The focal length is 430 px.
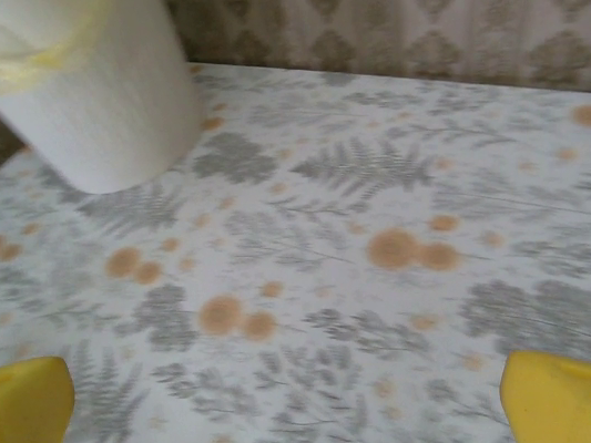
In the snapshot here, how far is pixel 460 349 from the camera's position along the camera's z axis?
0.338 metres

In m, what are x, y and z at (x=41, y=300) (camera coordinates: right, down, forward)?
(-0.280, 0.088, 0.467)

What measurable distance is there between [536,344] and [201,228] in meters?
0.335

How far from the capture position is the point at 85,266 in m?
0.484

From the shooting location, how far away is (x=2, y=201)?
1.992ft

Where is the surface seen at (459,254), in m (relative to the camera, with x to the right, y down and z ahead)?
(0.146, 0.029, 0.391)

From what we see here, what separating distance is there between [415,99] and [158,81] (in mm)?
313

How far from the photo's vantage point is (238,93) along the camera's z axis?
64.6cm

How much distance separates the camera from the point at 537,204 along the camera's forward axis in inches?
16.00

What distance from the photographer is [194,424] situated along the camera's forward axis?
0.345 metres

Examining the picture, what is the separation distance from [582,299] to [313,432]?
0.759 feet

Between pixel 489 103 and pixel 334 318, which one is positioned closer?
pixel 334 318

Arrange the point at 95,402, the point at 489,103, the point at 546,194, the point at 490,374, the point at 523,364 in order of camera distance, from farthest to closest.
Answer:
1. the point at 489,103
2. the point at 546,194
3. the point at 95,402
4. the point at 490,374
5. the point at 523,364

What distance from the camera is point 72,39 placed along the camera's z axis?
14.80 inches

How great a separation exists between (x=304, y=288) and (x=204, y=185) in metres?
0.203

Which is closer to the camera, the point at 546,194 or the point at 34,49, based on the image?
the point at 34,49

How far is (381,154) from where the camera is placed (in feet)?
1.621
